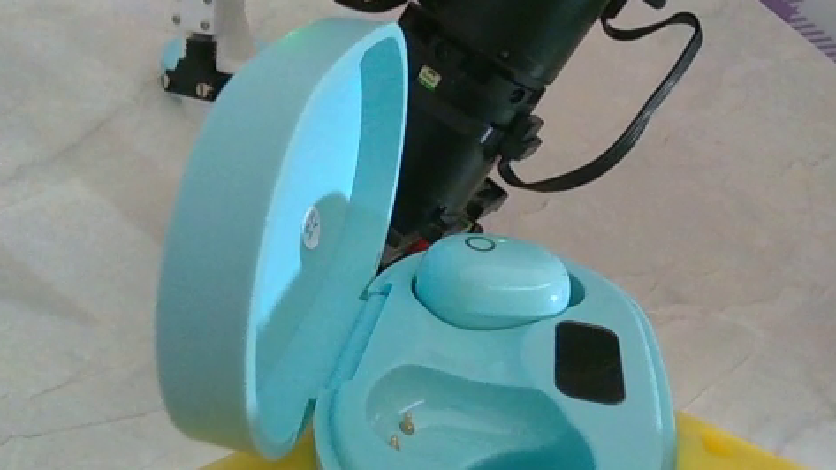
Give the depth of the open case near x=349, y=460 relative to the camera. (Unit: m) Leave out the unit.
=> 0.066
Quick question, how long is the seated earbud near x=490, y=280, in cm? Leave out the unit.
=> 2.1
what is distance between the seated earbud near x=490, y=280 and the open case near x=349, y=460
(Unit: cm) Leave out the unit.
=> 3.1
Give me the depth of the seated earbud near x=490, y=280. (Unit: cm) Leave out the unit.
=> 8.9
